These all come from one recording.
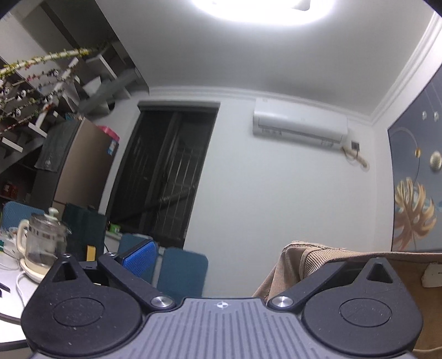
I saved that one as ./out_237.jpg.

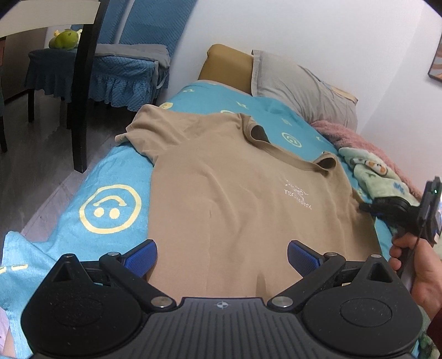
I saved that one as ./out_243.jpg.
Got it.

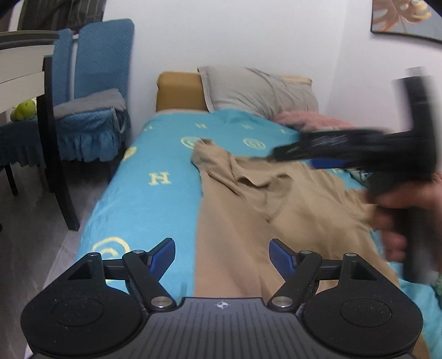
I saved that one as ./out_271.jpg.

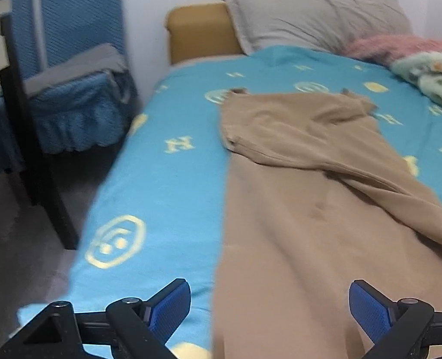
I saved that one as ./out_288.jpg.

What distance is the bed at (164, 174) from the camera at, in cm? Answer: About 44 centimeters.
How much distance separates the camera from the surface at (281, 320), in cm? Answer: Maybe 22 centimeters.
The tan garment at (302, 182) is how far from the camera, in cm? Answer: The tan garment at (302, 182) sits about 37 centimeters away.
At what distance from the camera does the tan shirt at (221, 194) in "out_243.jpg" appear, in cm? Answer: Approximately 27 centimeters.
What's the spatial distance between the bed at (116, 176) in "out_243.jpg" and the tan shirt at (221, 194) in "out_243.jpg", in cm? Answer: 14 centimeters or so.
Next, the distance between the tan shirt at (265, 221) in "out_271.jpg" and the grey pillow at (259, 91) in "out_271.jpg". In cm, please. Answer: Roughly 84 centimeters.
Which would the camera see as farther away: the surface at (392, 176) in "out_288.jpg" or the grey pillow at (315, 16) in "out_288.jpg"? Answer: It would be the grey pillow at (315, 16) in "out_288.jpg".
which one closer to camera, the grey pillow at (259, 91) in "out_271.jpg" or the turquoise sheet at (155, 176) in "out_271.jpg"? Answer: The nearer one is the turquoise sheet.
